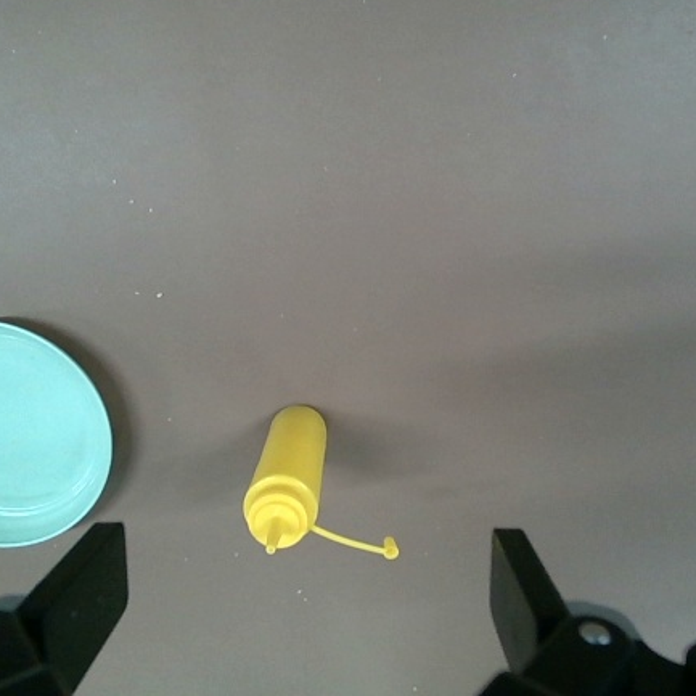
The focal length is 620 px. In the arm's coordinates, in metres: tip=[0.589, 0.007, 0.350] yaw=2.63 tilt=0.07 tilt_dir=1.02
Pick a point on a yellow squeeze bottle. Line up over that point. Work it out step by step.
Yellow squeeze bottle: pixel (282, 499)
Spot straight below the gripper: (339, 308)
Gap right in the picture ≈ -0.034 m
Gap up in the picture ≈ -0.094 m
Picture right, in the arm's axes = (cos(yaw), sin(yaw)) = (cos(2.63), sin(2.63)) = (-0.872, 0.490)
Picture up, in the arm's axes = (-sin(yaw), cos(yaw)) = (-0.490, -0.872)
Move = gap right * picture right + gap up * picture up = -0.034 * (-0.872, 0.490) + (-0.094) * (-0.490, -0.872) = (0.076, 0.065) m
Target = tip + move = (0.589, 0.007) + (0.076, 0.065) = (0.665, 0.072) m
Length of the move = sqrt(0.076^2 + 0.065^2) = 0.100 m
Lined up already (within 0.02 m)? 0.100 >= 0.02, so no
